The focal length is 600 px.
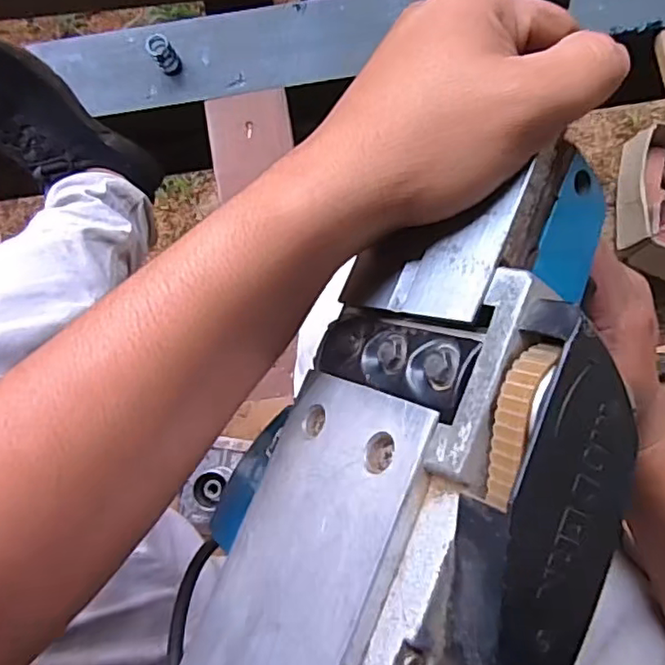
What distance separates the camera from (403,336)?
218 mm

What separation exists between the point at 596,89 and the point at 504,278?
2.58 inches

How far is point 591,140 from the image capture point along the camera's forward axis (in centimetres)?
162.3

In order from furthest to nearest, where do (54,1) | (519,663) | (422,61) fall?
1. (54,1)
2. (422,61)
3. (519,663)

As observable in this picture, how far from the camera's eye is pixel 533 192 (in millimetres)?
197

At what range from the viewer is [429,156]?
19.0cm

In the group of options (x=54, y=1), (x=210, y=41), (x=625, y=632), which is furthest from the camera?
(x=54, y=1)

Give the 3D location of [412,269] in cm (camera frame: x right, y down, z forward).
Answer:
(3.0, -2.4, 22.2)

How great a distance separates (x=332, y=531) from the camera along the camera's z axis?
200mm

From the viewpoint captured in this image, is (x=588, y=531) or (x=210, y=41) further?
(x=210, y=41)

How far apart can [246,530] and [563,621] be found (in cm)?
11.3

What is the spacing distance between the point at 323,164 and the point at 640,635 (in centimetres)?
31.6

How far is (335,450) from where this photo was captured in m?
0.214

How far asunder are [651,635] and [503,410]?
0.265m

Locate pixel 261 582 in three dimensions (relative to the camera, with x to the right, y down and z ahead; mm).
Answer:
(-25, 86, 216)

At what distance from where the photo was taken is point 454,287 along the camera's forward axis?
0.200m

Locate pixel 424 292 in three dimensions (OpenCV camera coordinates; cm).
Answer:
(3.2, -1.4, 21.1)

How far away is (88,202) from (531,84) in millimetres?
513

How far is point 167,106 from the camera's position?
0.662 meters

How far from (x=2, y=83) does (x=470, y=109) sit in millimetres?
550

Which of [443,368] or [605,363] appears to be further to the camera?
[443,368]

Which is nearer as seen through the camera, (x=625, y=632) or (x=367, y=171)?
(x=367, y=171)

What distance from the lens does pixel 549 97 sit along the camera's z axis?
181mm
